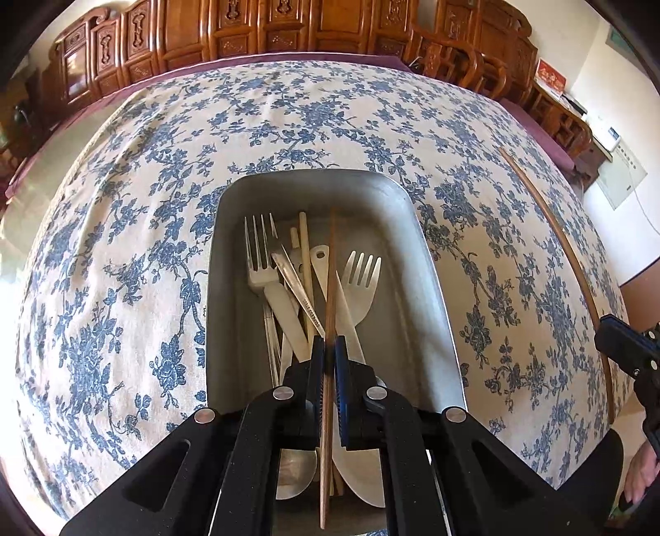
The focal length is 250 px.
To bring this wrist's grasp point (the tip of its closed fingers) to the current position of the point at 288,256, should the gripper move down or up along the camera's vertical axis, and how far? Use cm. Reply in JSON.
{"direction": "up", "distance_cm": 5.2}

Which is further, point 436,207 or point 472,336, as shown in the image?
point 436,207

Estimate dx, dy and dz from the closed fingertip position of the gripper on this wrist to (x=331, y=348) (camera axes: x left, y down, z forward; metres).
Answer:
(-0.001, -0.001, -0.006)

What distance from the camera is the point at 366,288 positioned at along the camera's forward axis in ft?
0.560

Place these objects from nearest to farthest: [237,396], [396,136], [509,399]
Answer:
[237,396]
[509,399]
[396,136]

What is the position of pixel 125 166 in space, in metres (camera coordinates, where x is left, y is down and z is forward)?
(0.264, -0.147, 0.222)

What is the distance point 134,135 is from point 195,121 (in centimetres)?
11.1

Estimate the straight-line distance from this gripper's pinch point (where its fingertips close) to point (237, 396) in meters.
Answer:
0.064

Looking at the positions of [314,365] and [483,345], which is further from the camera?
[483,345]

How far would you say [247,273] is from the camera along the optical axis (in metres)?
0.174

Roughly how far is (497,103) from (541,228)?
538 mm

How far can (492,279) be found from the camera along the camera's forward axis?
7.93 inches

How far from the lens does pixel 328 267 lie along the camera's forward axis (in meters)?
0.158

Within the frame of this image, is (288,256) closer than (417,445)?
No

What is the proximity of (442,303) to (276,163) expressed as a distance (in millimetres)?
205

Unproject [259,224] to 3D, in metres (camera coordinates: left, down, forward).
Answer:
(0.051, -0.040, 0.175)

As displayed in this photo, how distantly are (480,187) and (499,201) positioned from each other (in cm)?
3.0

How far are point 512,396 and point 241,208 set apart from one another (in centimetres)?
25.9

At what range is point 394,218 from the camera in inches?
6.94

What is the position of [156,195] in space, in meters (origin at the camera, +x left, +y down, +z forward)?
(0.176, -0.087, 0.205)

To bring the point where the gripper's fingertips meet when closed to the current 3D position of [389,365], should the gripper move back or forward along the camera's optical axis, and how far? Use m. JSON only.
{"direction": "forward", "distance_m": 0.030}

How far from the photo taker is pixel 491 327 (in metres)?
0.180

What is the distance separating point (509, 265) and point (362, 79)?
0.421 meters

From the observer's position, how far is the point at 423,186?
24.1cm

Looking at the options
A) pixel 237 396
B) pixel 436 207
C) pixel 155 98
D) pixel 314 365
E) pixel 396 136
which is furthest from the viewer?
pixel 155 98

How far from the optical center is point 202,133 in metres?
0.253

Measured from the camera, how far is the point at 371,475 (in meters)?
0.107
